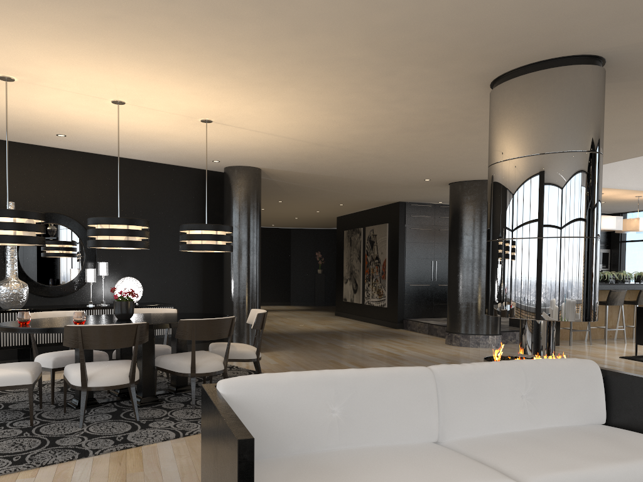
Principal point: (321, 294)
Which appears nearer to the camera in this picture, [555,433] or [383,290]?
[555,433]

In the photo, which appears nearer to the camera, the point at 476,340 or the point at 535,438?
the point at 535,438

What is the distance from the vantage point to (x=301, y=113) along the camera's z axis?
532 cm

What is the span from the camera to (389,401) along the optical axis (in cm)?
238

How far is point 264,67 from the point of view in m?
4.11

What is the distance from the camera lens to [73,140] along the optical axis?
6.54 metres

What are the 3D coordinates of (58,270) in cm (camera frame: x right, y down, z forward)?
(-330, -30, 697)

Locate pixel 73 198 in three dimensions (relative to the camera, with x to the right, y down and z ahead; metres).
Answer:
(-3.17, -1.22, 7.07)

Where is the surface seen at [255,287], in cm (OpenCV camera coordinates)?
(-98, -10, 816)

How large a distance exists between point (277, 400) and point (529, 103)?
3030 millimetres

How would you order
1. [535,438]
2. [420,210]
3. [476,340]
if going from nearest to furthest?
[535,438] → [476,340] → [420,210]

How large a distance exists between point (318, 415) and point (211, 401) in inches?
18.4

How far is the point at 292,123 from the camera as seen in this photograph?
5684 mm

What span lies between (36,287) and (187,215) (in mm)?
2293

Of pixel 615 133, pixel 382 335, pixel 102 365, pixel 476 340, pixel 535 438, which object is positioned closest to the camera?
pixel 535 438

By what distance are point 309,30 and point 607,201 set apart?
10.0 metres

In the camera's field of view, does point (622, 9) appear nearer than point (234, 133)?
Yes

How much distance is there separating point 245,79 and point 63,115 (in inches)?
87.2

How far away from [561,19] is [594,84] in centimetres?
73

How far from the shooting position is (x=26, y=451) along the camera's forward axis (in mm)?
3673

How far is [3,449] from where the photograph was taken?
3.72 metres

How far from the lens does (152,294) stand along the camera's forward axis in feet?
25.7

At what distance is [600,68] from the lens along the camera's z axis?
151 inches
